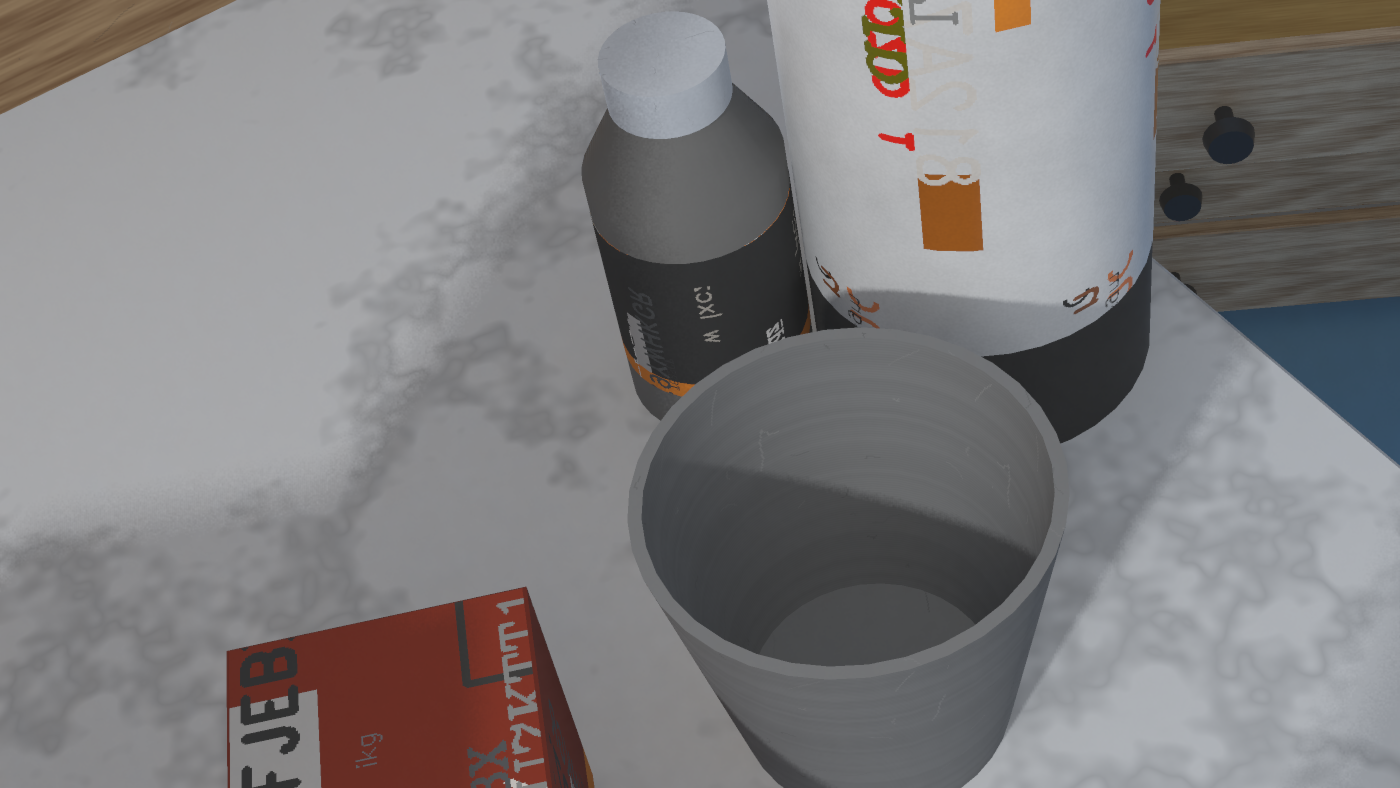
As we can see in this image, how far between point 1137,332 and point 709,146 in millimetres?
123

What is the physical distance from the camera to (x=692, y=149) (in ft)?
1.602

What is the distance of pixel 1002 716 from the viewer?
46.0cm

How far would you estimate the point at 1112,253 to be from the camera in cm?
49.4

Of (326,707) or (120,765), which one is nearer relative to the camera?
(326,707)

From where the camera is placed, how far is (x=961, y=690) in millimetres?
424

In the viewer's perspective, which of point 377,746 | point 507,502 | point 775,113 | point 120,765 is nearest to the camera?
point 377,746

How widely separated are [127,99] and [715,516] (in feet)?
1.001

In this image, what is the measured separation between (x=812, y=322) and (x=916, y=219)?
0.341 ft

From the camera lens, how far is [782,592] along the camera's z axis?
0.502 m

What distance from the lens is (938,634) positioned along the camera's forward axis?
0.497m

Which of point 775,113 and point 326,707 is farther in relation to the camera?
point 775,113

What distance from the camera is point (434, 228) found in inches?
24.37

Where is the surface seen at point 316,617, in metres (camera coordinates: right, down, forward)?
(-0.097, 0.057, 0.532)

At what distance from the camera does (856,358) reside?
1.528 ft

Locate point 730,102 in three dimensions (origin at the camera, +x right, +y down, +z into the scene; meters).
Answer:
(0.007, -0.069, 0.493)

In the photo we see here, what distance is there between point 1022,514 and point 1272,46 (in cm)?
72.8
